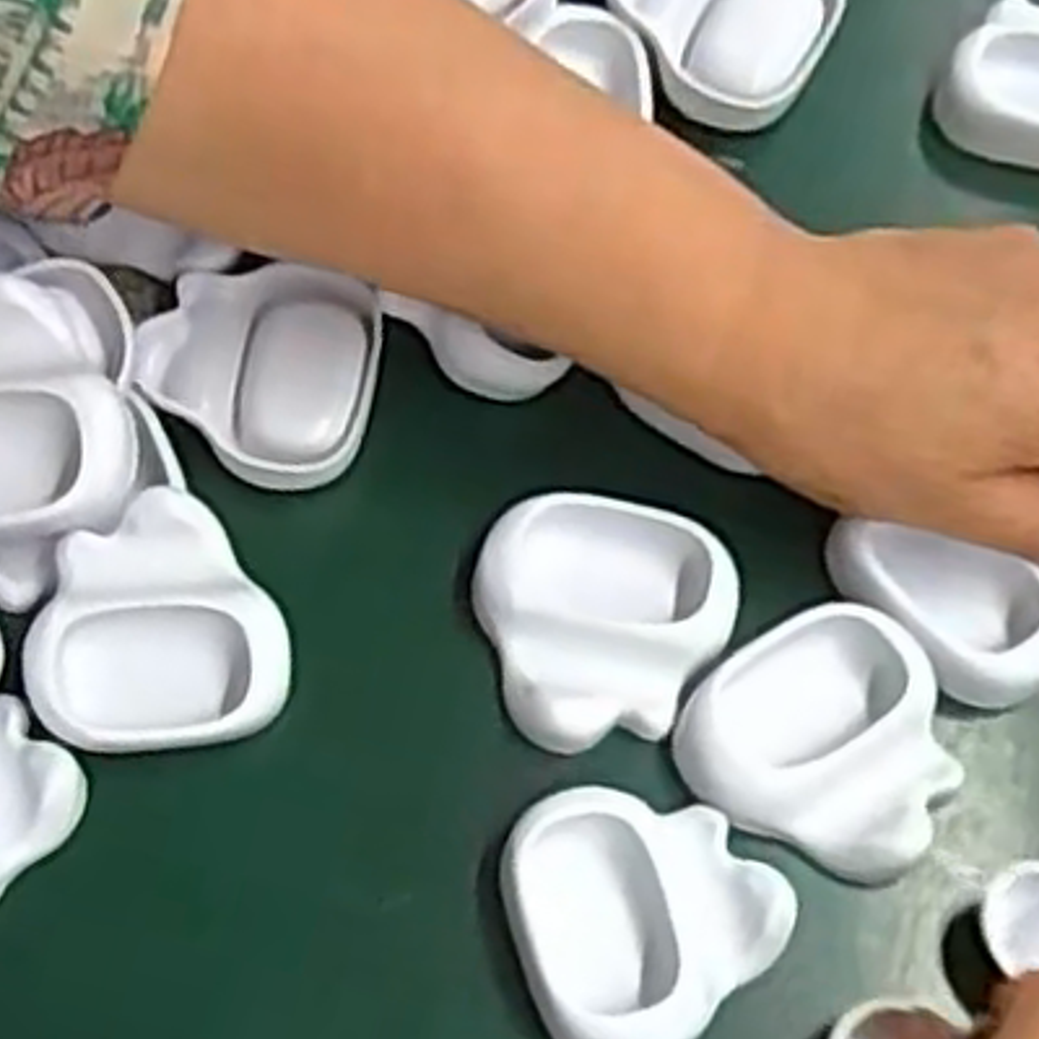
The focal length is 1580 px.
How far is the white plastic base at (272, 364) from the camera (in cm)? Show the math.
Edge pixels: (131, 370), (379, 370)
Physical span ≈ 6.6 cm
Apparent span = 379 - 131 = 248 px
Depth = focal length · physical span / apparent span = 1580 · 6.6 / 248 = 42.0 cm
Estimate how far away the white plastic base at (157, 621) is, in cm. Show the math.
Edge pixels: (23, 638), (290, 636)
Physical span ≈ 6.5 cm
Apparent span = √((290 - 23)² + (638 - 636)²) = 267 px
Depth = focal length · physical span / apparent span = 1580 · 6.5 / 267 = 38.5 cm
